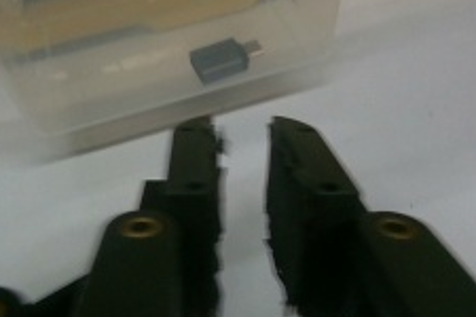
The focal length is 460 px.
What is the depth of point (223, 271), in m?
0.150
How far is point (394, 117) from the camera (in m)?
0.183
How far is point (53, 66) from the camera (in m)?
0.145
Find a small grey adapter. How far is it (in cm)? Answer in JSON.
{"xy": [223, 56], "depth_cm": 16.4}
